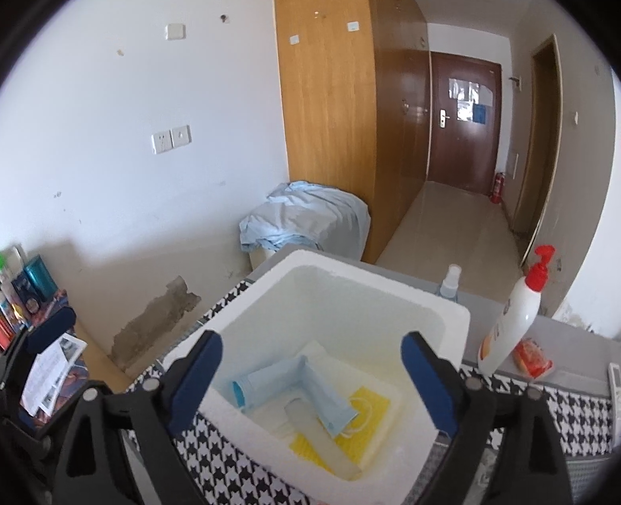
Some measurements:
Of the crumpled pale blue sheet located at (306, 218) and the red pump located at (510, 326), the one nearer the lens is the red pump.
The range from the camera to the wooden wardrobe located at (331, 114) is 117 cm.
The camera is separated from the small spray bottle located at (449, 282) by 27 cm.
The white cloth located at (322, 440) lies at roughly 19 cm from the camera.
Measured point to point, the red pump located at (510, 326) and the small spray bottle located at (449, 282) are 10 cm apart.
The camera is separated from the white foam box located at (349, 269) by 22 cm.
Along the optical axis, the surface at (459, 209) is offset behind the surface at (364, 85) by 145 cm.
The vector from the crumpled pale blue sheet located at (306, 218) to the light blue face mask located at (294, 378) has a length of 100 cm.
